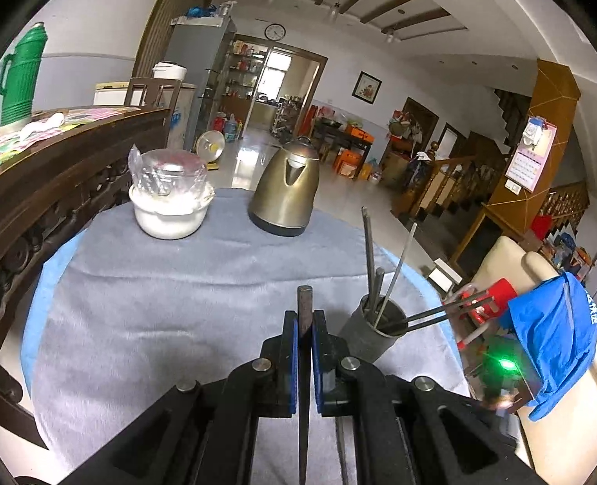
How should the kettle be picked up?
By its handle, keeping it upright
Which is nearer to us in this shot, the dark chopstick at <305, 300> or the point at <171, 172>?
The dark chopstick
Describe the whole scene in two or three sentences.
A black gripper reaches over a surface covered with a cloth, where a kettle, a white bowl and a cup of sticks stand. Behind it is a home interior with a tiled floor, a staircase with a wooden railing, a refrigerator and a doorway. A blue cloth or bag lies on a cream-coloured seat to the right.
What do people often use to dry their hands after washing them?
A towel
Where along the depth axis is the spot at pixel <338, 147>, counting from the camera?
Approx. 417 centimeters
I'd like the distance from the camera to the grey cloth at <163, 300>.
Approx. 32 centimeters
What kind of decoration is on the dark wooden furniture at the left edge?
Carved openwork
